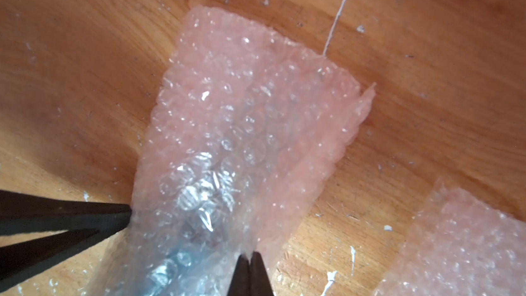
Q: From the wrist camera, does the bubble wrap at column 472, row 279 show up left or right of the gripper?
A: I'm going with right.
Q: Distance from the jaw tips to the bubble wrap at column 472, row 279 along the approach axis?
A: About 2.0 cm, forward only.
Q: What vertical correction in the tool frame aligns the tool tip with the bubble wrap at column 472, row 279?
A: Around 3.9 cm down, I think.
